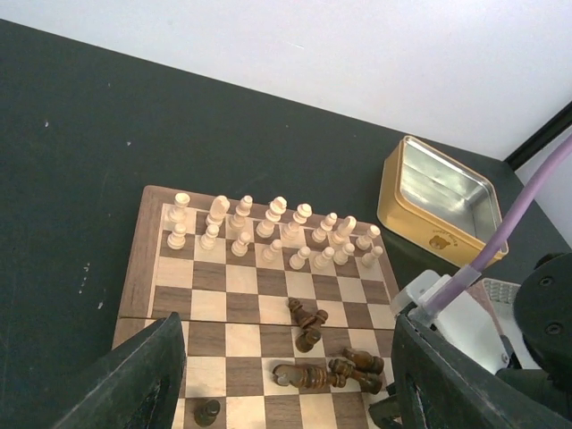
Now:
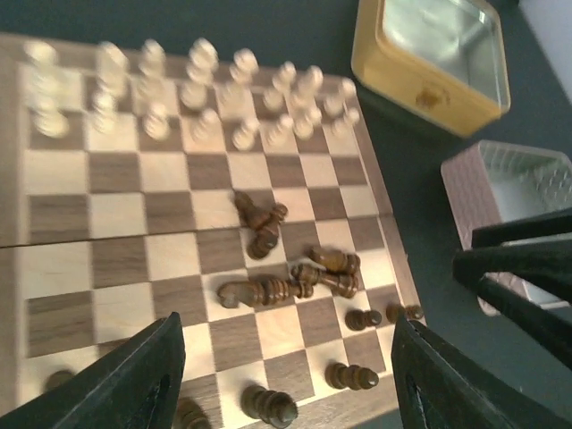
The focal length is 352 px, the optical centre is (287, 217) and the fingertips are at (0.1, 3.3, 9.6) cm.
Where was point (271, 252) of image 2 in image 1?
[314, 346]
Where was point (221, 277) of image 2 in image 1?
[276, 361]
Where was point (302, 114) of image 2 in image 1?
[340, 248]
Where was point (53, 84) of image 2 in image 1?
[181, 217]
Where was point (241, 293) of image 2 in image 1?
[291, 374]
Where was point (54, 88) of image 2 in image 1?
[181, 219]
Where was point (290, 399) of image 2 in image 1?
out of view
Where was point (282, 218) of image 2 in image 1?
[324, 321]
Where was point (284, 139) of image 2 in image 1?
[326, 264]
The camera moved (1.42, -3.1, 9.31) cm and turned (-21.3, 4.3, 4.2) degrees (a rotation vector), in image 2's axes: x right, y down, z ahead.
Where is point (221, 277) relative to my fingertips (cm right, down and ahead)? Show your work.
Match in image 1: (276, 361)
Lens distortion: small
With the camera's turn undone = (276, 361) rotated by (21.3, -4.3, -4.2) degrees = (256, 224)
Shift in y = 224 - 277 = -53 px
Pixels from centre = 224 - 217 = 7 px
Depth = (focal length * move down - pixels from centre * move ahead) / shift = (352 * (-3.1) - 7 * 9.31) / (-53) = (-1091.2 - 65.17) / (-53) = -1156.37 / (-53) = 21.8 cm
Right of the camera = (x - centre x) * depth / focal length = (221 - 287) * 21.8 / 352 = -4.1 cm
Down from the camera = (y - centre y) * depth / focal length = (277 - 217) * 21.8 / 352 = 3.7 cm
Offset = (right, down, depth) - fingertips = (-4.1, 3.7, 21.8) - (0.1, 3.3, 9.6) = (-4.2, 0.4, 12.2) cm
Between the fingers? no
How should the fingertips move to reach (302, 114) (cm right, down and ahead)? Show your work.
Match in image 1: (340, 248)
Lens distortion: small, but the parallax is too slight for a reliable depth
Estimated depth ~ 30.4 cm
Right of the camera = (x - centre x) * depth / focal length = (302 - 287) * 30.4 / 352 = 1.3 cm
Down from the camera = (y - centre y) * depth / focal length = (114 - 217) * 30.4 / 352 = -8.9 cm
Offset = (right, down, depth) - fingertips = (1.3, -8.9, 30.4) - (0.1, 3.3, 9.6) = (1.2, -12.2, 20.8) cm
Between the fingers? no
